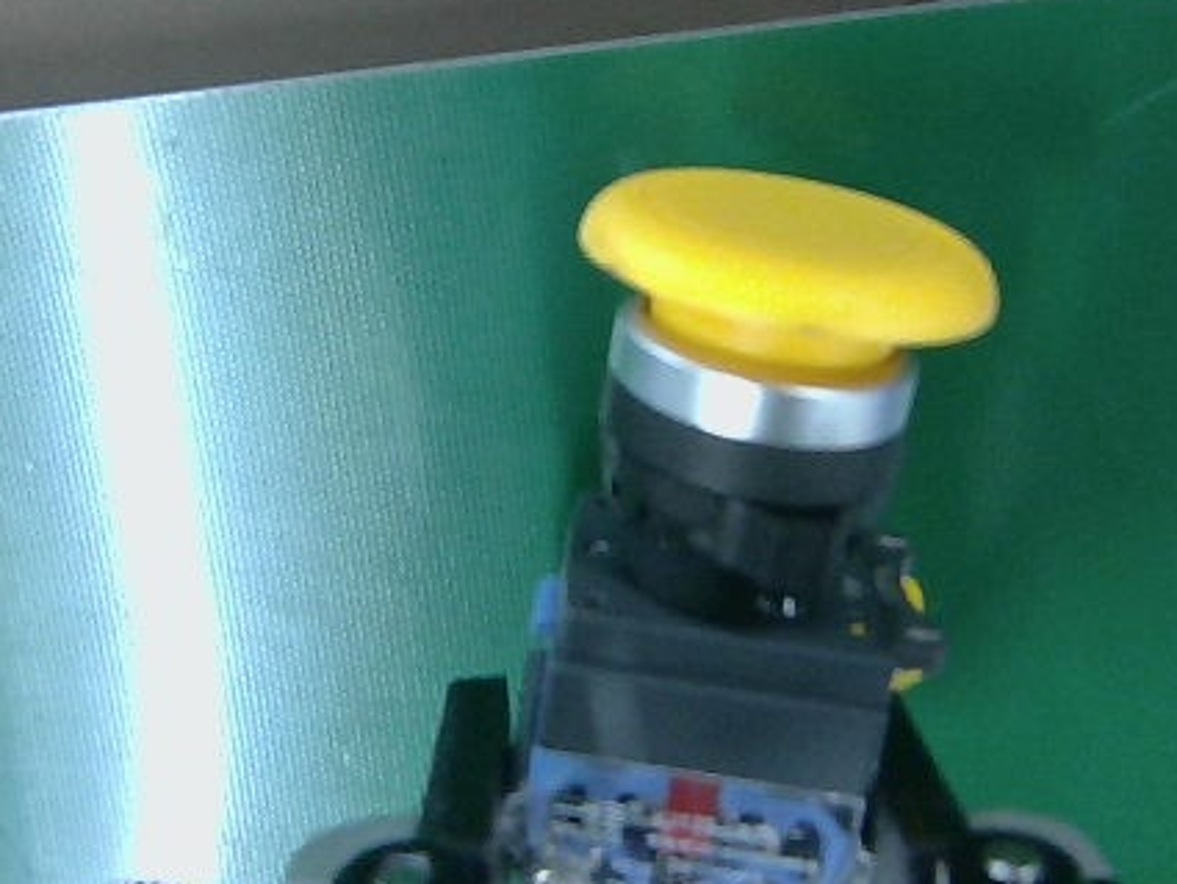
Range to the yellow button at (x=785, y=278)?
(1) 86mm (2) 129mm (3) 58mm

2

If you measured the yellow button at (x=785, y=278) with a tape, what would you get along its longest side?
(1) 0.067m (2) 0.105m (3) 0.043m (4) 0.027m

3

